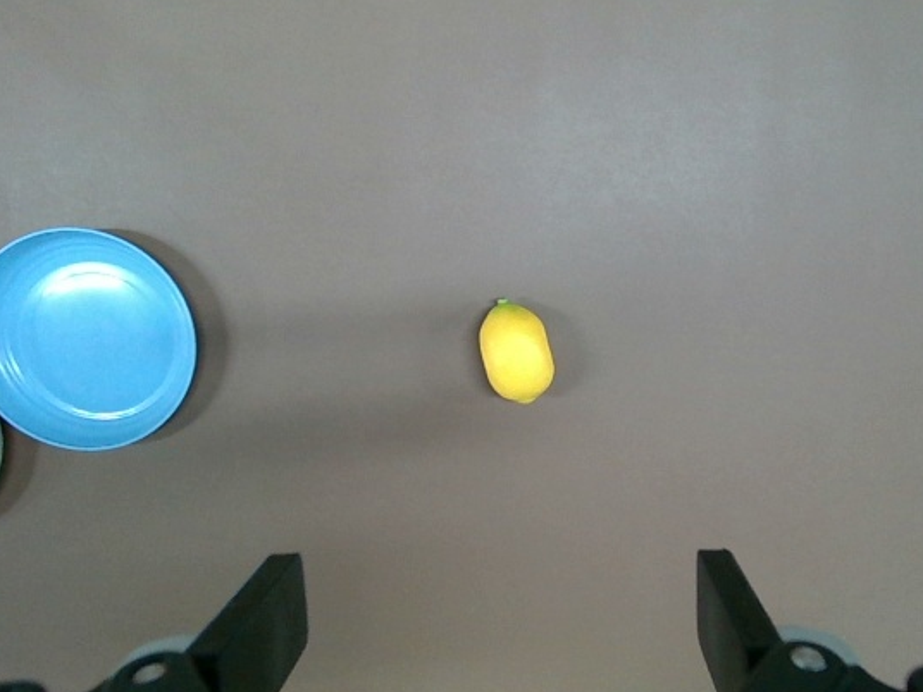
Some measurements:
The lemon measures 5.7 cm across.
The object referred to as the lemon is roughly 9.3 cm long.
